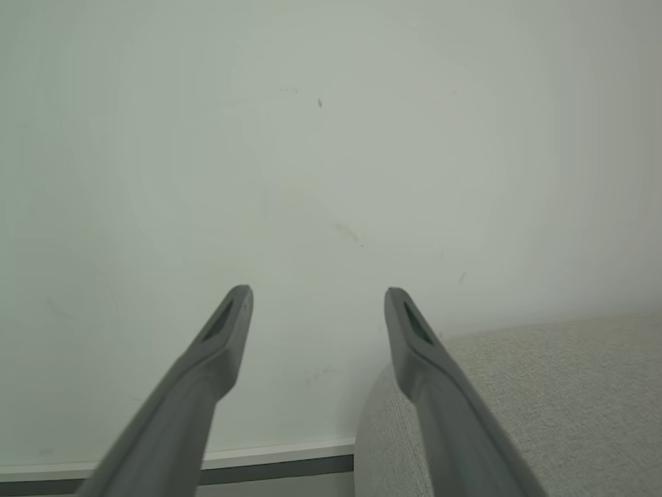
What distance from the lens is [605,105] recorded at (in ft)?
1.41

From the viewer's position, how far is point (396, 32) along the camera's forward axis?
397mm

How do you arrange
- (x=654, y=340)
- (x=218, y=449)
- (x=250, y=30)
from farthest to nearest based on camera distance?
(x=218, y=449) > (x=250, y=30) > (x=654, y=340)

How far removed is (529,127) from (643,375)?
31.0cm

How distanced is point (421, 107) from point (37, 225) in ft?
1.69

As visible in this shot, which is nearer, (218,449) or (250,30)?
(250,30)

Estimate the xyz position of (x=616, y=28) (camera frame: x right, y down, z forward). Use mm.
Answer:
(335, -259, 406)

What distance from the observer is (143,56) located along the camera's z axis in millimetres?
384

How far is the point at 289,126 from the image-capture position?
0.42 meters

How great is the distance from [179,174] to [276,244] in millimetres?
147

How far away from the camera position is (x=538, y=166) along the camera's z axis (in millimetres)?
449

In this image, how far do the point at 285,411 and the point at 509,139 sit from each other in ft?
1.70

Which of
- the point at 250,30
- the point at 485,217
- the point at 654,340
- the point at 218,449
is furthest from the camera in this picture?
the point at 218,449

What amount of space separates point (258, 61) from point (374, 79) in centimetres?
13.5

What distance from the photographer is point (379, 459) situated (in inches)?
10.85

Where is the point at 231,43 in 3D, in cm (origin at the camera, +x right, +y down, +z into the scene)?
(-11.4, -23.0, 38.8)

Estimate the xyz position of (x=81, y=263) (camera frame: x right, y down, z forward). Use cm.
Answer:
(-34.4, 2.0, 44.2)

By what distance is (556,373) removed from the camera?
0.27m

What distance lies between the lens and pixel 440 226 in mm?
464

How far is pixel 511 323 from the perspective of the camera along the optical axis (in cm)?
51.5

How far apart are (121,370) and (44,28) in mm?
454

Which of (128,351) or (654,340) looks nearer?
(654,340)
